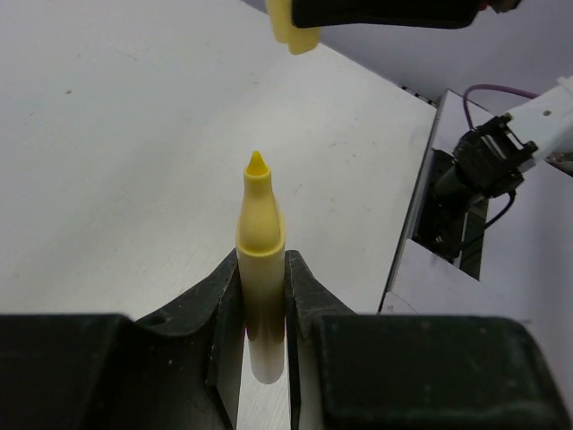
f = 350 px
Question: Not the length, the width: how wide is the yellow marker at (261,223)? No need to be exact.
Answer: about 14 mm

